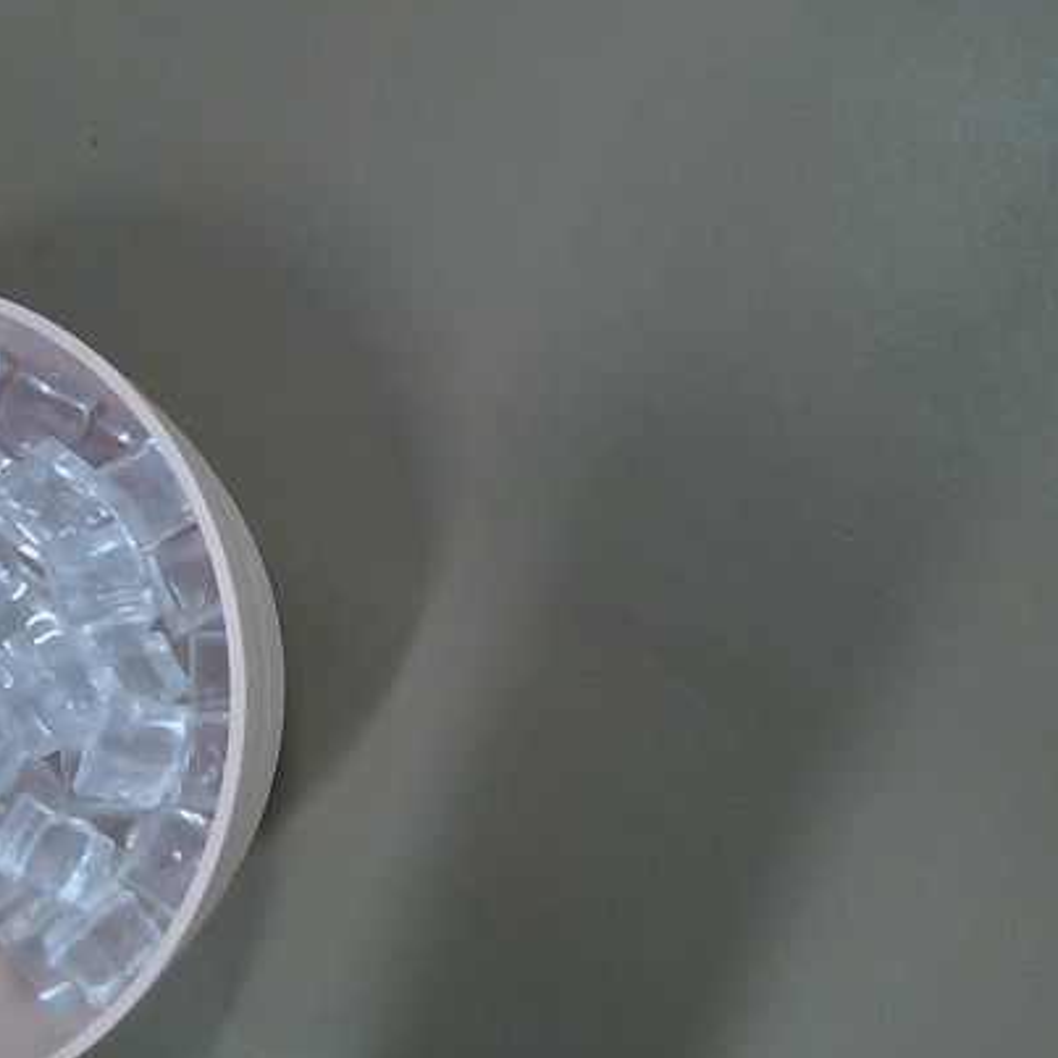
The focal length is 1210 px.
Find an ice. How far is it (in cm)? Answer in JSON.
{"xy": [43, 405], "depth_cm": 32.7}
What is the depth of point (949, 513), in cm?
31.5
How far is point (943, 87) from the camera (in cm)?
31.8
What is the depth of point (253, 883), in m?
0.364
